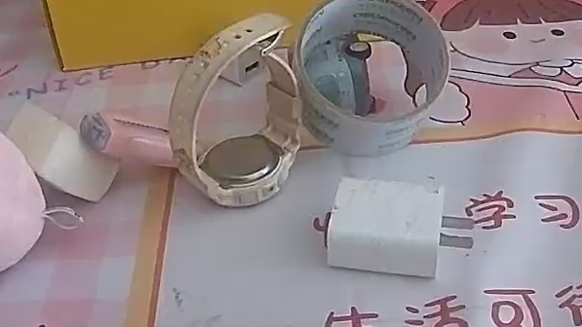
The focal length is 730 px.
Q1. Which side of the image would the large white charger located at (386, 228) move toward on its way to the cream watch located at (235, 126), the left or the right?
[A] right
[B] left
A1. B

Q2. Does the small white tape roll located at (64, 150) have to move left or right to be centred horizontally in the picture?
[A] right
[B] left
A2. A

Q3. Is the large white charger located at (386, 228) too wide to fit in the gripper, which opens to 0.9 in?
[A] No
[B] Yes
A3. B

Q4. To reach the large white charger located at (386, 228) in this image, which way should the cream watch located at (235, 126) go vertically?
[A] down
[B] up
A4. A

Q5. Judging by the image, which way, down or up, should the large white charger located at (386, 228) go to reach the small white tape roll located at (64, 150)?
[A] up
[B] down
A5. A

